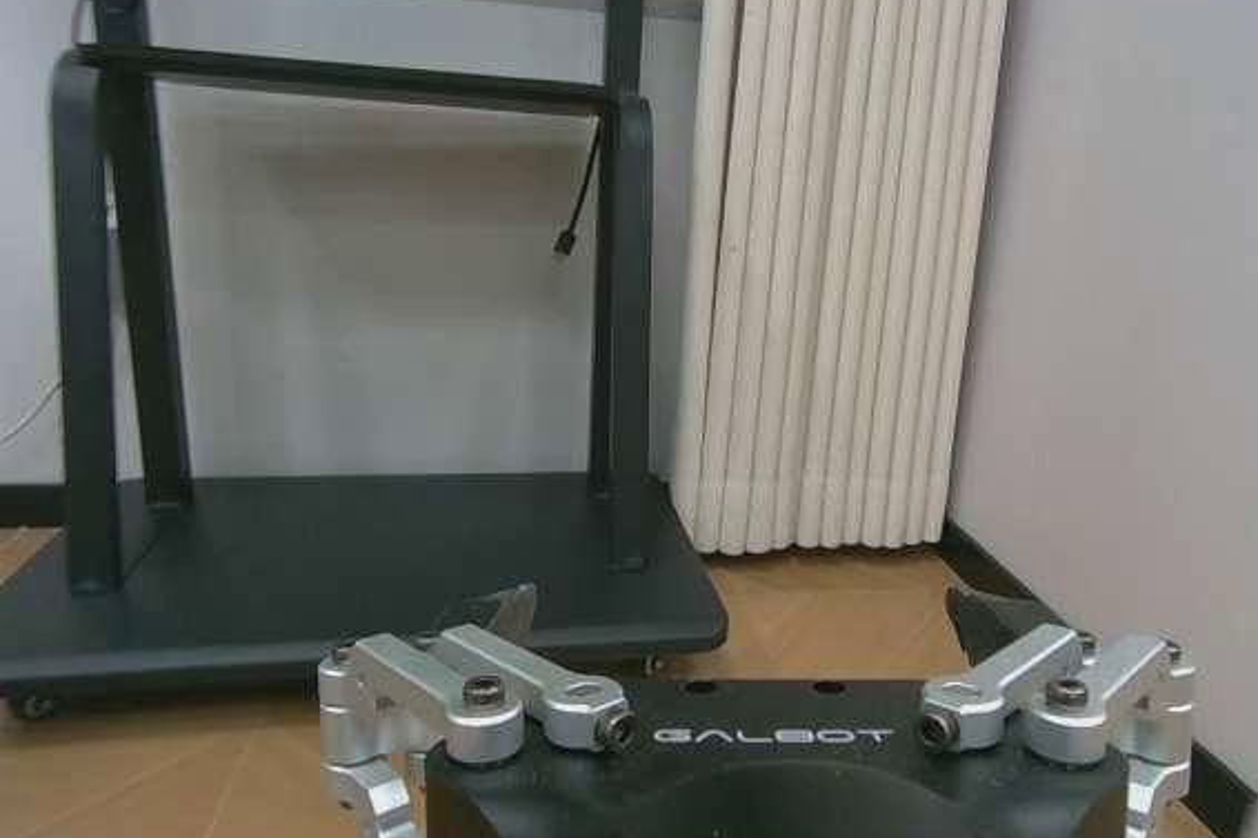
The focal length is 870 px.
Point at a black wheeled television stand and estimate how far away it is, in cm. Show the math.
Position in the image: (181, 581)
Opposite edges: (58, 286), (649, 236)
Size in pixels = sqrt((649 - 58)^2 + (286 - 236)^2) = 593 px
Physical size ≈ 55.0 cm
Distance = focal length * physical size / size in pixels = 870 * 55.0 / 593 = 80.7 cm
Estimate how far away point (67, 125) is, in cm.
78.8
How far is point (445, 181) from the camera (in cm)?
110.2
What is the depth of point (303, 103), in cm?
104.6
